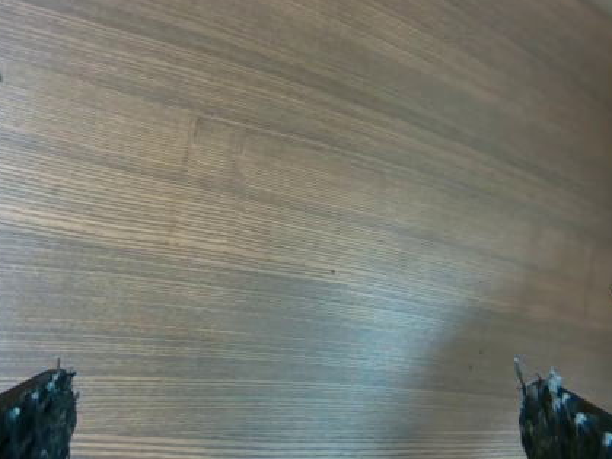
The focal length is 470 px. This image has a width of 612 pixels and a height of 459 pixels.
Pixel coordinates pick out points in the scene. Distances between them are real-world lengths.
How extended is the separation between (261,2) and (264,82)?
0.063 m

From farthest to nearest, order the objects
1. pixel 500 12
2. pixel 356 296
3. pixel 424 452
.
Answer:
pixel 500 12 > pixel 424 452 > pixel 356 296

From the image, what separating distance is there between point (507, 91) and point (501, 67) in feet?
0.081

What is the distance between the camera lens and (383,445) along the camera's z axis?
1.309 feet

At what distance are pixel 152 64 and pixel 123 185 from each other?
0.087 metres

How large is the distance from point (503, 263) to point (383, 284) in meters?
0.151

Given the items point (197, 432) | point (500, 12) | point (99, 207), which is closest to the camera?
point (99, 207)

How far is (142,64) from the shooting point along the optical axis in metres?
0.321

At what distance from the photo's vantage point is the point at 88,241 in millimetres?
300

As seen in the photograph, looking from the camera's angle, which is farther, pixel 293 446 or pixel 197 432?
pixel 293 446

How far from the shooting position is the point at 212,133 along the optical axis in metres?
0.342

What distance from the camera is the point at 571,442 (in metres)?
0.080

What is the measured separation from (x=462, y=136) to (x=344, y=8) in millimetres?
164

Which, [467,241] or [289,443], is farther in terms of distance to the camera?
[467,241]

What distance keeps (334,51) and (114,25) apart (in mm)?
172

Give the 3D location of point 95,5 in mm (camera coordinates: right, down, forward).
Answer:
(-139, -148, 309)

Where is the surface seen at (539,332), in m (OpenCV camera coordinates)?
(0.248, 0.110, 0.498)

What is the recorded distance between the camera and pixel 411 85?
431 mm

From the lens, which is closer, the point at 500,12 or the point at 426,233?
the point at 426,233

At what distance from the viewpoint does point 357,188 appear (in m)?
0.398

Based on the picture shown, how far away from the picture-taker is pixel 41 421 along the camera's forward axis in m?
0.083

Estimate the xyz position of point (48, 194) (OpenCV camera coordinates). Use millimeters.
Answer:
(-159, -22, 291)

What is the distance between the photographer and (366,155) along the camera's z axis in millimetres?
405
